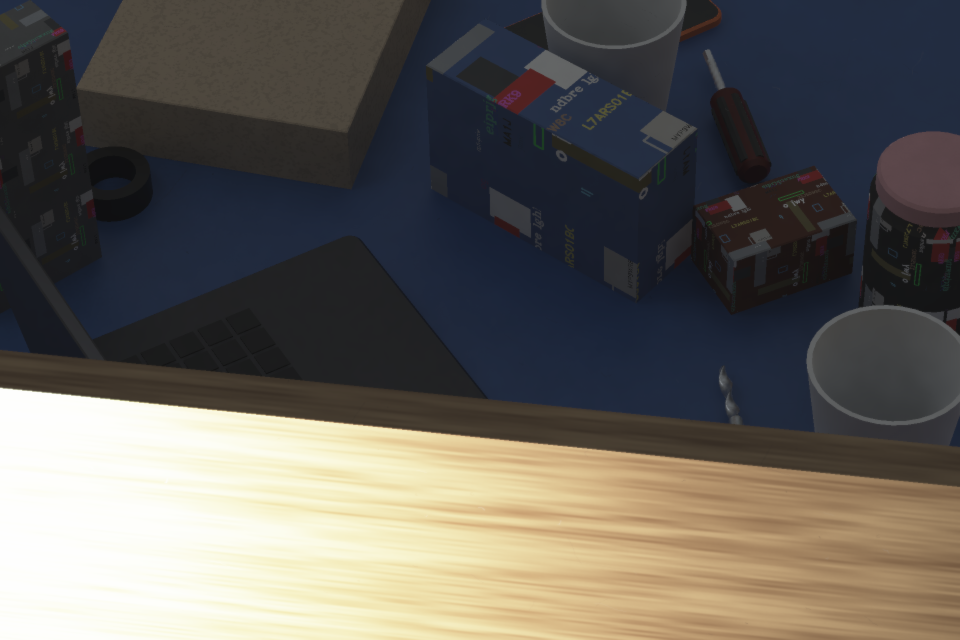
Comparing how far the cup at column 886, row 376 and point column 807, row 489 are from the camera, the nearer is point column 807, row 489.
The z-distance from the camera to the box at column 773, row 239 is 1.85 m.
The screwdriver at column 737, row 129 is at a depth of 1.96 m.
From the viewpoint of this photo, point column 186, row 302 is 1.87 m away.
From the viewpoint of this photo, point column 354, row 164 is 1.95 m away.
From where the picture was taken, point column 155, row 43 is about 1.98 m away.
